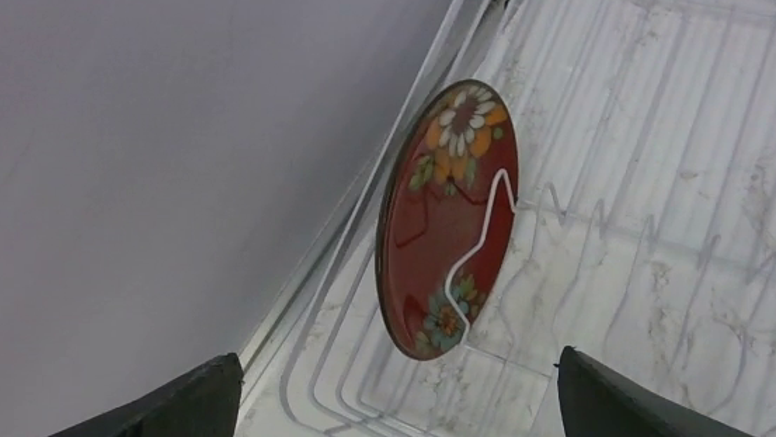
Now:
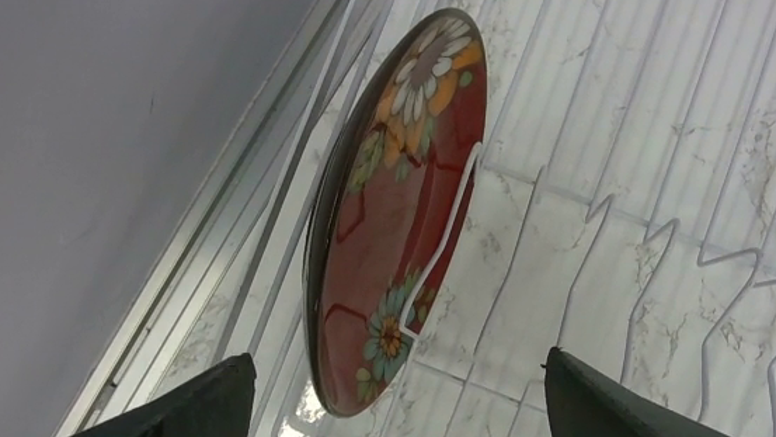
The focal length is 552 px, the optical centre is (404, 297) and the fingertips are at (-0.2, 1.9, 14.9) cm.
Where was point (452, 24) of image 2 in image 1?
[477, 90]
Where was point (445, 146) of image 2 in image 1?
[486, 182]
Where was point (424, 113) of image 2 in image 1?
[466, 153]
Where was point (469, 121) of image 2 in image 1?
[504, 165]
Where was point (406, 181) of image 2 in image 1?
[454, 198]
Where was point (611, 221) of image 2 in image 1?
[629, 245]
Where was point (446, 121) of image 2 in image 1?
[486, 163]
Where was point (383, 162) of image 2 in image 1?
[434, 178]
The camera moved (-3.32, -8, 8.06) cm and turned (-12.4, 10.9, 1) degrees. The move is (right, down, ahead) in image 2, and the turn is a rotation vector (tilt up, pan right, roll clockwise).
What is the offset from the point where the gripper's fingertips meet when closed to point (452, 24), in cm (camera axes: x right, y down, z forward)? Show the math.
Match in image 1: (477, 90)
Lens distortion: small
With the camera's turn undone = (477, 90) rotated by (12.4, -10.9, -1) degrees = (368, -59)
Disparity in x = 368 − 452 = -84 px
Pixels from centre = 368 − 404 = -36 px
Depth = (focal length × move right − pixels from centre × move ahead) / disparity = (552 × (-3.32) − (-36) × 8.06) / (-84) = (-1832.64 − (-290.16)) / (-84) = -1542.48 / (-84) = 18.4 cm
Right of the camera = (x − centre x) × depth / focal length = (452 − 404) × 18.4 / 552 = 1.6 cm
Down from the camera = (y − centre y) × depth / focal length = (24 − 297) × 18.4 / 552 = -9.1 cm
From the fingertips = (right, down, depth) − fingertips = (1.6, -9.1, 18.4) − (-0.2, 1.9, 14.9) = (1.8, -11.0, 3.5) cm
Would closing now pinch that exact spot? no
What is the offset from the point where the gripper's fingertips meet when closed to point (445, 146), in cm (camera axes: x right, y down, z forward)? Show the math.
Match in image 1: (486, 182)
Lens distortion: small
With the camera's turn undone = (486, 182) rotated by (12.4, -10.9, -1) degrees = (379, 50)
Disparity in y = 50 − 146 = -96 px
Pixels from centre = 50 − 297 = -247 px
Depth = (focal length × move down − pixels from centre × move ahead) / disparity = (552 × (-8) − (-247) × 8.06) / (-96) = (-4416 − (-1990.82)) / (-96) = -2425.18 / (-96) = 25.3 cm
Right of the camera = (x − centre x) × depth / focal length = (445 − 404) × 25.3 / 552 = 1.9 cm
Down from the camera = (y − centre y) × depth / focal length = (146 − 297) × 25.3 / 552 = -6.9 cm
From the fingertips = (right, down, depth) − fingertips = (1.9, -6.9, 25.3) − (-0.2, 1.9, 14.9) = (2.1, -8.8, 10.4) cm
Would closing now pinch that exact spot? no
